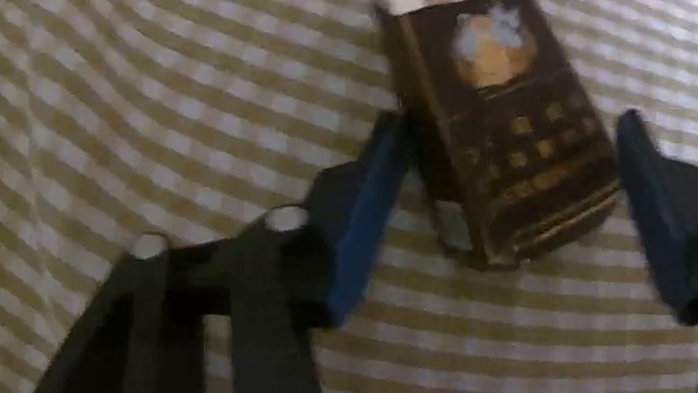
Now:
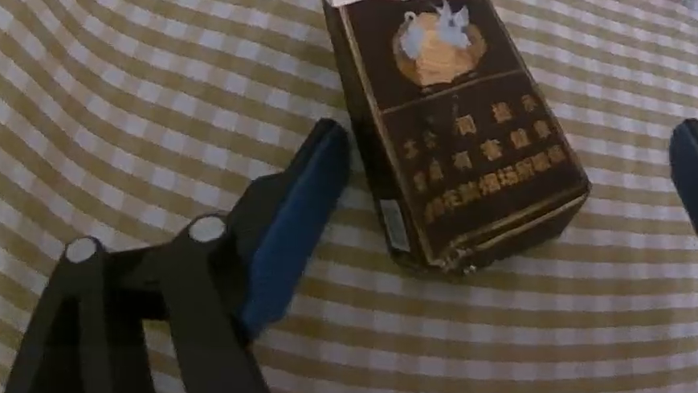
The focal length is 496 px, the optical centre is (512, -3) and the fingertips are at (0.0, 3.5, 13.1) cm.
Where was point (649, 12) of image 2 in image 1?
[687, 12]
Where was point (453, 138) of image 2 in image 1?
[510, 138]
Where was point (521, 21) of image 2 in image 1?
[566, 14]
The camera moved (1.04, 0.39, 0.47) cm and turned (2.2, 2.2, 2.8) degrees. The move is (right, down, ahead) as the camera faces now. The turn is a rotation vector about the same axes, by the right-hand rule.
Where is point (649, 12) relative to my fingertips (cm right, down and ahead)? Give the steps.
Same point in image 1: (687, 12)
Lens distortion: too large to triangulate
Depth ≈ 20.1 cm
Right of the camera = (x - centre x) × depth / focal length = (649 - 512) × 20.1 / 496 = 5.6 cm
Down from the camera = (y - centre y) × depth / focal length = (12 - (-3)) × 20.1 / 496 = 0.6 cm
From the fingertips = (right, down, depth) - fingertips = (5.6, 0.6, 20.1) - (0.0, 3.5, 13.1) = (5.6, -2.9, 7.0) cm
Between the fingers? no
